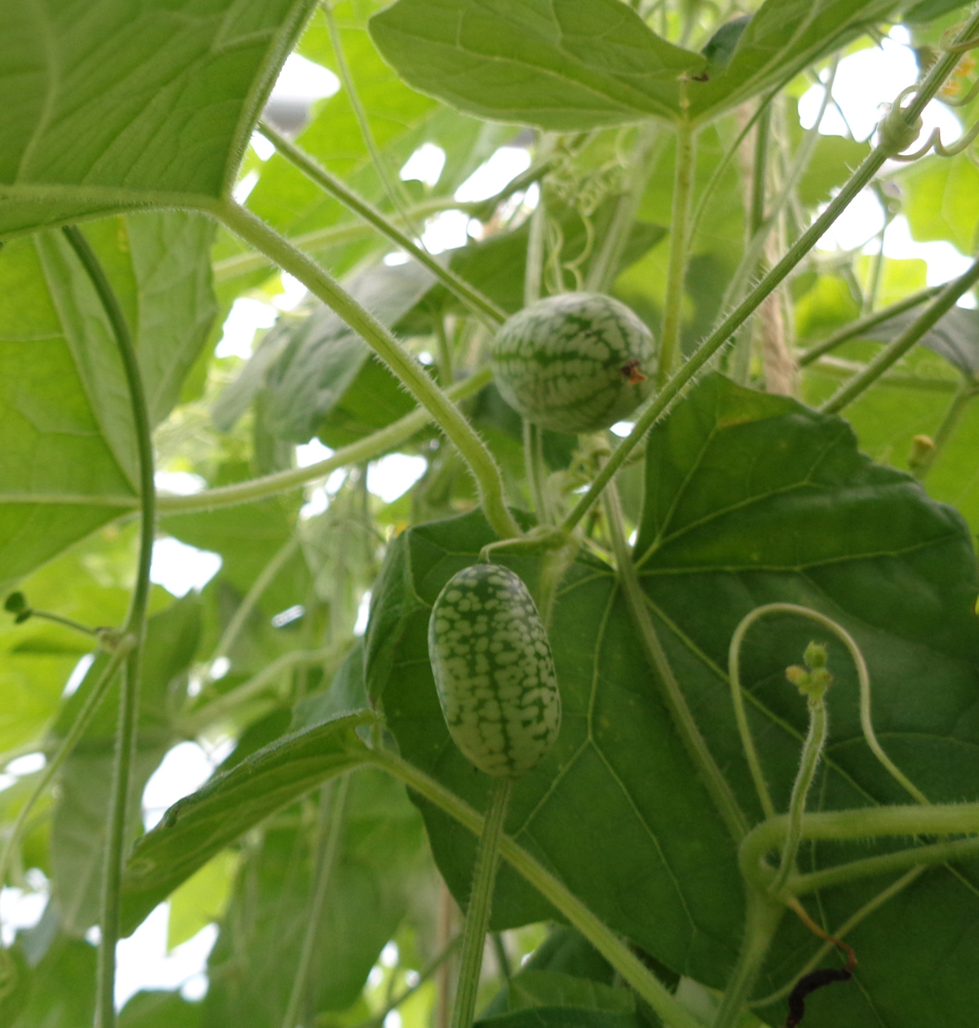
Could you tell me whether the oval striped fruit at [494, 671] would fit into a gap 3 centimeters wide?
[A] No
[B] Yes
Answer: B
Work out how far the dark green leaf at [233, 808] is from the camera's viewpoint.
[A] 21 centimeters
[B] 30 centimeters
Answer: A
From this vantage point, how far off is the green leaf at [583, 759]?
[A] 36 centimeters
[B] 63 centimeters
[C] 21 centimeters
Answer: C
